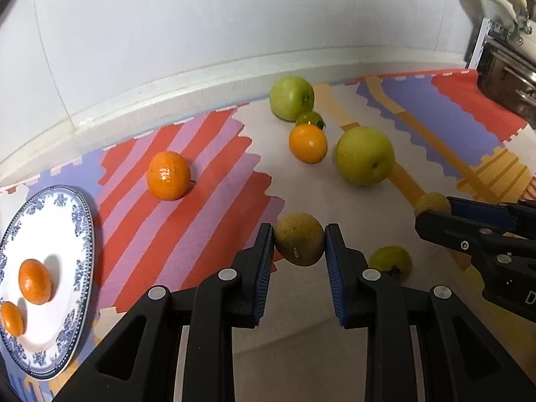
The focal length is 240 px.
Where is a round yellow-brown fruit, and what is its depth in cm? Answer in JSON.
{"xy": [300, 250], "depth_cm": 11.0}
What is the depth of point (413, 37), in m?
0.321
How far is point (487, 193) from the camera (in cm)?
19.8
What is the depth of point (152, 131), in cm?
23.1
